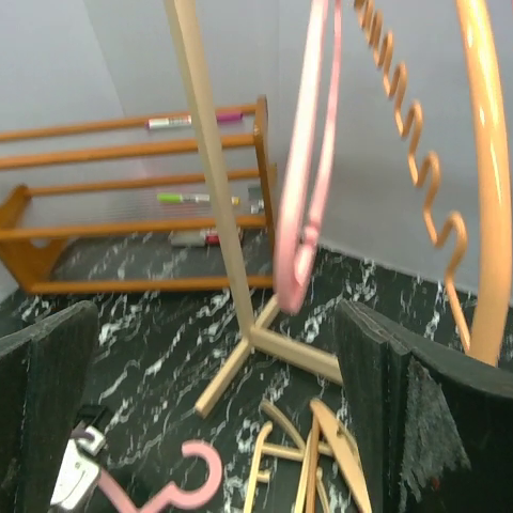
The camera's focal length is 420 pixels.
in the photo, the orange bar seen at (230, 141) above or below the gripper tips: Above.
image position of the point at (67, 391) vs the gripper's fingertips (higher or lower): Lower.
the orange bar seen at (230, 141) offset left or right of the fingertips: Right 0.3 centimetres.
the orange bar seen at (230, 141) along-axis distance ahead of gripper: 37.5 centimetres.
